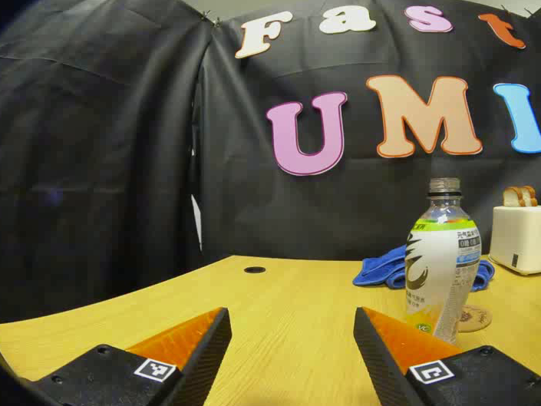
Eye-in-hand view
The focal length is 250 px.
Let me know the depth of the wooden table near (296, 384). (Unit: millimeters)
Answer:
182
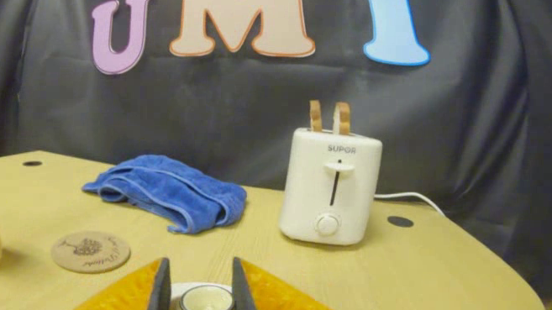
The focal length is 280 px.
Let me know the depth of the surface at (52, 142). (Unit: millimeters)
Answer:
706
